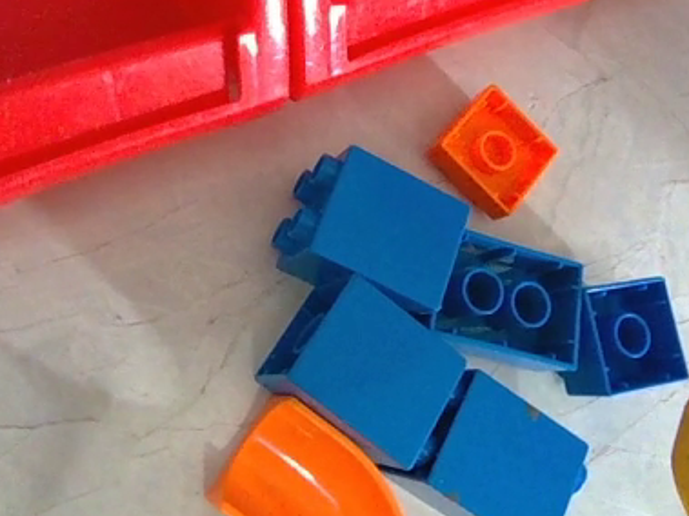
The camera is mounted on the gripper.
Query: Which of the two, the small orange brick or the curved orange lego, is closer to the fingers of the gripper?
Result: I'd say the curved orange lego.
